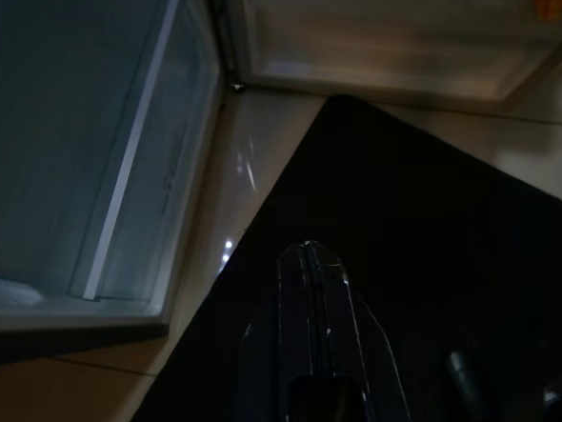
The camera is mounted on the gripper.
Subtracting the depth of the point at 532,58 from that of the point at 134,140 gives -152 mm.
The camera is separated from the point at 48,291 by 404 mm.
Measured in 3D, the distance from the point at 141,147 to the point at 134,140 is 40 mm.
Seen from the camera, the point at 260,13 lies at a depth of 558 mm.
